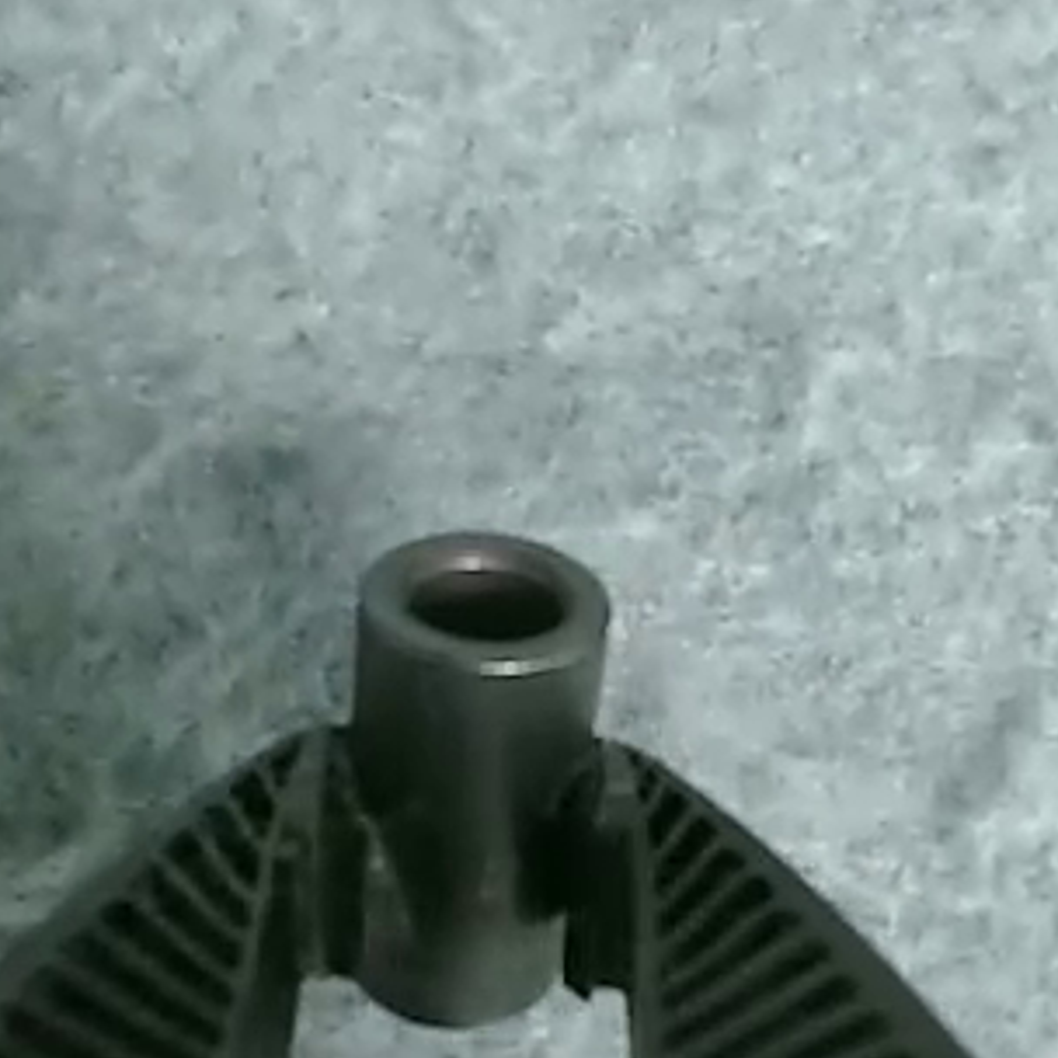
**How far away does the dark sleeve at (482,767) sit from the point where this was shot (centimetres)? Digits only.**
12.0

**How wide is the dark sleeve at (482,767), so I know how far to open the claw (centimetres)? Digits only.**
2.0

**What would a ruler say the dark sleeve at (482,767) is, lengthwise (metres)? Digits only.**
0.041

